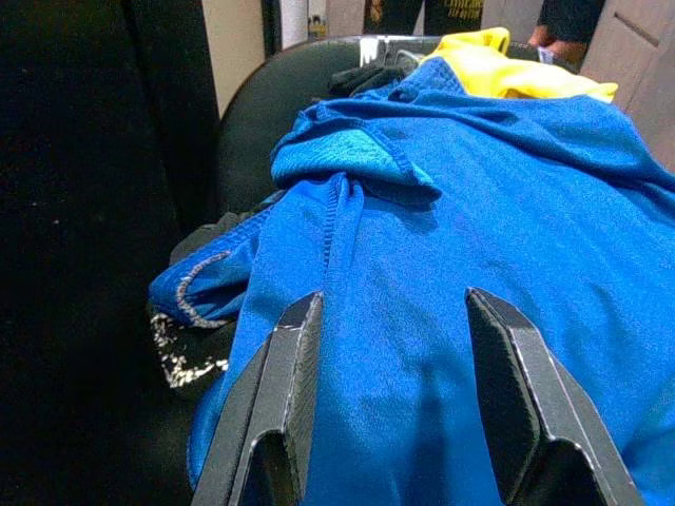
From the camera's point of view, is the surface at (46, 182) or the surface at (397, 173) farther away?

The surface at (46, 182) is the farther one.

From the camera's point of view, is the surface at (479, 329) or the dark patterned cloth at (191, 350) farther away?

The dark patterned cloth at (191, 350) is the farther one.

From the camera's point of view, is the surface at (267, 64) or the surface at (403, 431) farther away?

The surface at (267, 64) is the farther one.

From the camera's point of view, is the surface at (629, 191) or the surface at (452, 42) farther away?

The surface at (452, 42) is the farther one.

How long would a straight line from the dark patterned cloth at (191, 350) to the surface at (267, 64) be? (Unit: metres)

My estimate is 0.324 meters.

